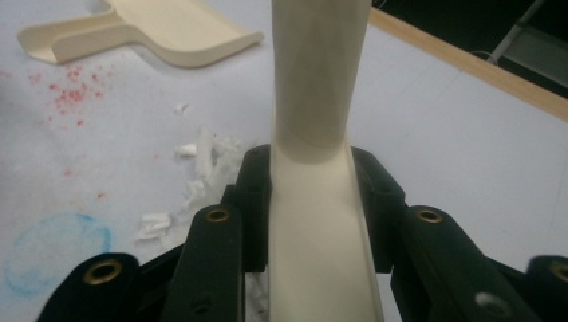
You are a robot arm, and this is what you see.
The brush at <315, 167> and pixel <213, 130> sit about 0.146 m from each other.
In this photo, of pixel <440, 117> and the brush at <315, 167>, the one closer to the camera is the brush at <315, 167>.
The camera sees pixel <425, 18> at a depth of 1.548 m.
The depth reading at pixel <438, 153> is 0.243 m.
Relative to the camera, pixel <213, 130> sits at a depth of 0.224 m.
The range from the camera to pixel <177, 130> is 0.219 m.
